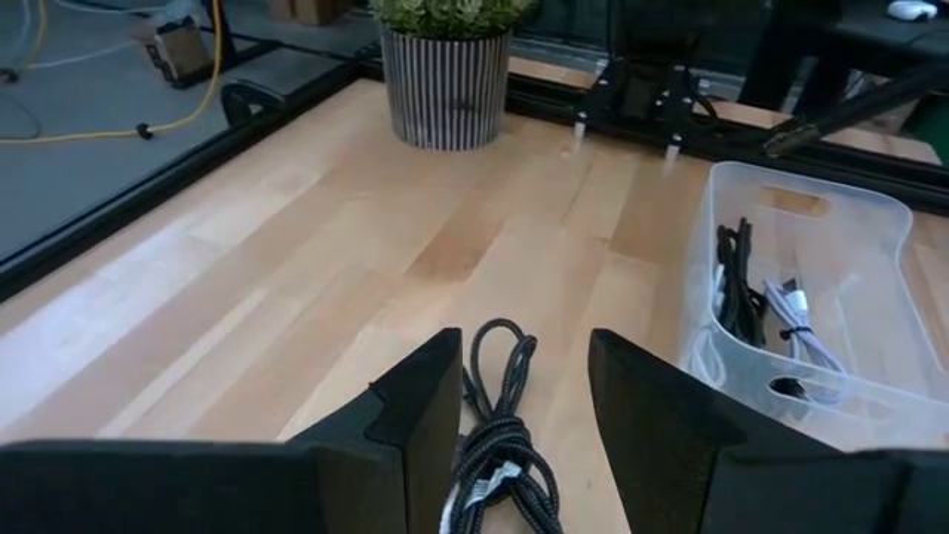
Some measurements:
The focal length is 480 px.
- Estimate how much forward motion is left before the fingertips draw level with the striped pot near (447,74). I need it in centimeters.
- approx. 41.0 centimeters
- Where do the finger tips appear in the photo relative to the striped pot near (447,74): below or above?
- below
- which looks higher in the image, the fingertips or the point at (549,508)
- the fingertips
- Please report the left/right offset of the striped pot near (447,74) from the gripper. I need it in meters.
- left 0.043 meters
